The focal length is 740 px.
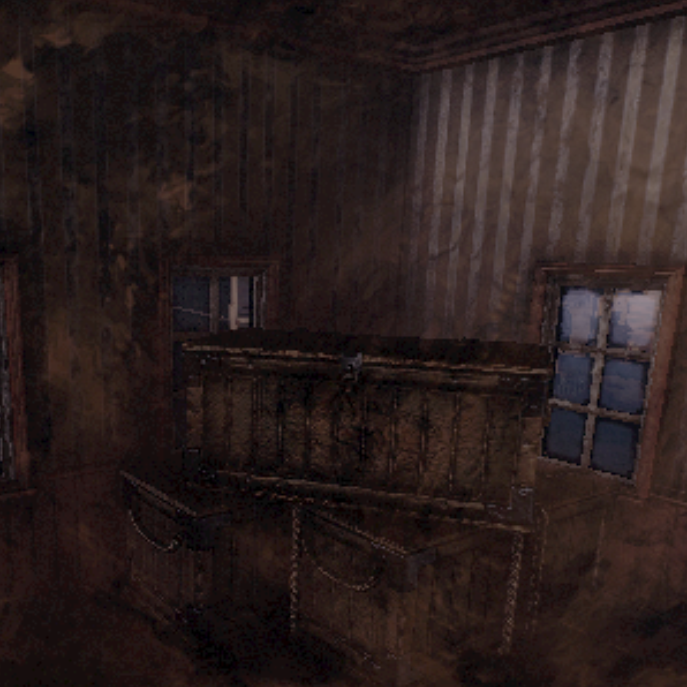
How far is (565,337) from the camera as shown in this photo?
181 feet

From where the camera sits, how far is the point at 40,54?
4.48 metres

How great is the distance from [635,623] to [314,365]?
2825 millimetres

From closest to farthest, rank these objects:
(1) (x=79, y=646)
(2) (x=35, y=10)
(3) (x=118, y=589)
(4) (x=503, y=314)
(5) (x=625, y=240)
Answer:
1. (1) (x=79, y=646)
2. (2) (x=35, y=10)
3. (3) (x=118, y=589)
4. (5) (x=625, y=240)
5. (4) (x=503, y=314)

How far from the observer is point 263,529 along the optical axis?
4.44 m

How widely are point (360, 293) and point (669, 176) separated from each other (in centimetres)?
243

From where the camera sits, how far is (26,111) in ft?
14.6

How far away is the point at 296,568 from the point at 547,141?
349 cm

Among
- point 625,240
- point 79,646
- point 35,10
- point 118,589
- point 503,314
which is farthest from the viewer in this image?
point 503,314

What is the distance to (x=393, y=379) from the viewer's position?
405 cm

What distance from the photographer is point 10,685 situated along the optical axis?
363 centimetres

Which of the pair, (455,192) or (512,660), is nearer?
(512,660)

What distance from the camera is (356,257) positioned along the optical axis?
6371 millimetres

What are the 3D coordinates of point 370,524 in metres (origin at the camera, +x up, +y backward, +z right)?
(-1.00, -3.99, 0.13)

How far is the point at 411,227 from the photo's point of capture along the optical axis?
6.64 metres

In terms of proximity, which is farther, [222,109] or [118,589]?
[222,109]

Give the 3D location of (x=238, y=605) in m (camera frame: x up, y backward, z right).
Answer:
(-1.64, -4.37, -0.66)

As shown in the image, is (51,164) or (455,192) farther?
(455,192)

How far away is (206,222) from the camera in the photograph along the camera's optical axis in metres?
5.36

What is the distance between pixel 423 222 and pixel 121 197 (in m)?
2.68

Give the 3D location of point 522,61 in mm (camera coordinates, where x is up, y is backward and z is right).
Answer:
(1973, -5806, 1230)

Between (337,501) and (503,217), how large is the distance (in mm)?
2815

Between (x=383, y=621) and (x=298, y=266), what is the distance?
3.01 m
